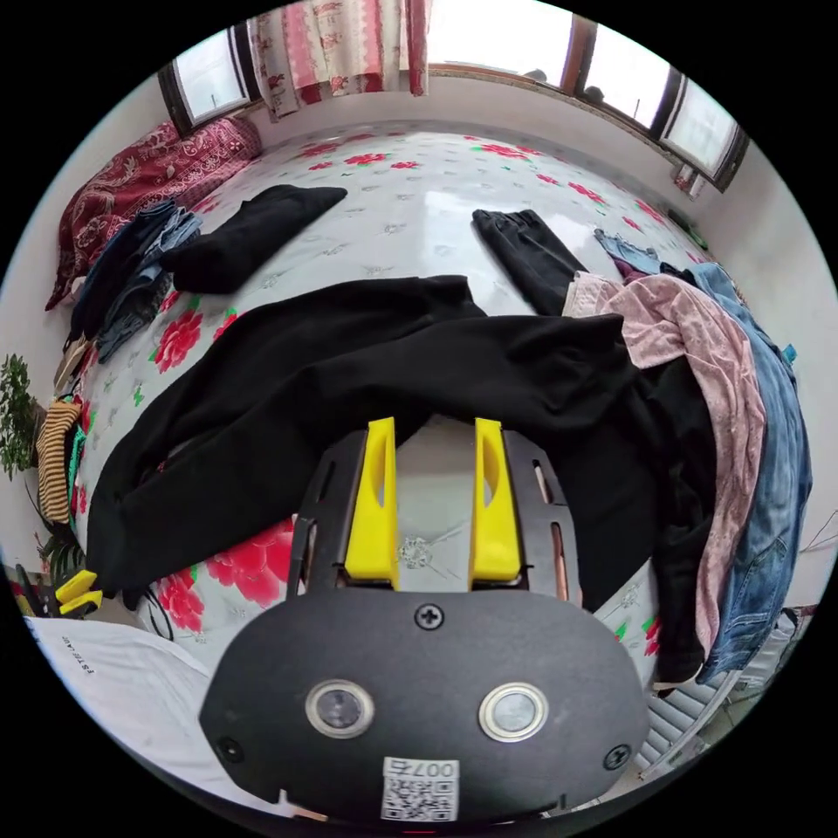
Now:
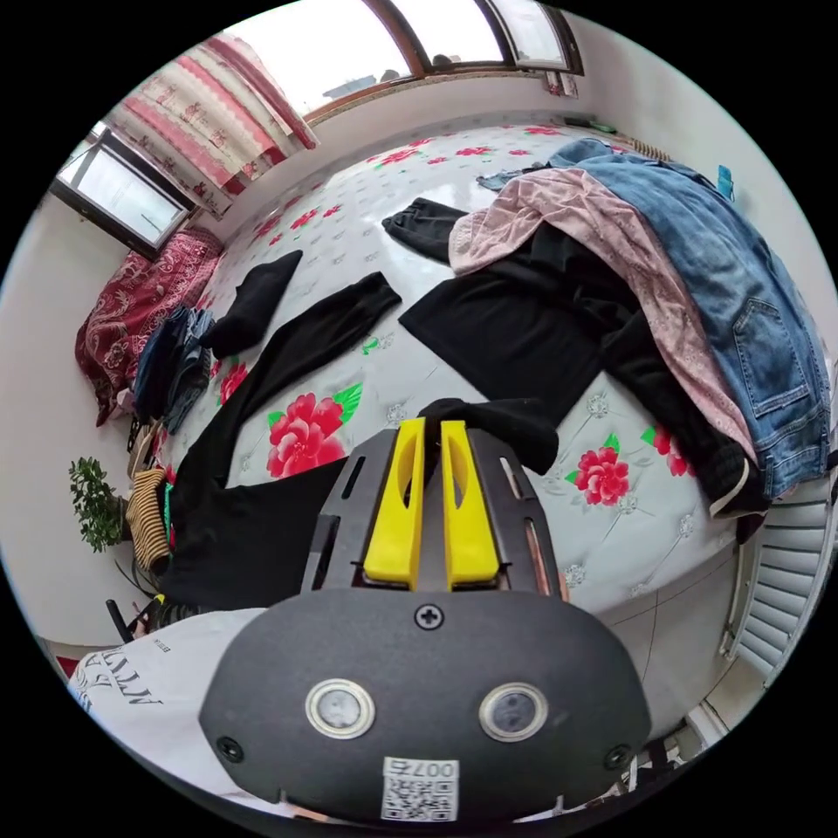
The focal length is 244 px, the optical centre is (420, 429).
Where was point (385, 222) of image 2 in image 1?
[479, 214]
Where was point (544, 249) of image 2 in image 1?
[671, 392]
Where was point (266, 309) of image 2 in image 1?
[261, 250]
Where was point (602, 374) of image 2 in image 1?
[647, 563]
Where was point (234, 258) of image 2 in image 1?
[263, 168]
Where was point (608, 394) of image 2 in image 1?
[641, 585]
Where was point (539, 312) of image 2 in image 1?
[631, 467]
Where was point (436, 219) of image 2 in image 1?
[546, 251]
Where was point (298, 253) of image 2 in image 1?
[341, 193]
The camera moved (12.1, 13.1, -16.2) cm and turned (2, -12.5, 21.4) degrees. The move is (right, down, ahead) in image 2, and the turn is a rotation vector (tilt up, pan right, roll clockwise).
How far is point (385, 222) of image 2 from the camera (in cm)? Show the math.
In image 1: (479, 214)
Lens distortion: too large to triangulate
Estimated depth ≈ 48.8 cm
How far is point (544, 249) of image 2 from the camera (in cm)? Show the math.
In image 1: (671, 392)
Lens distortion: too large to triangulate
Estimated depth ≈ 30.4 cm
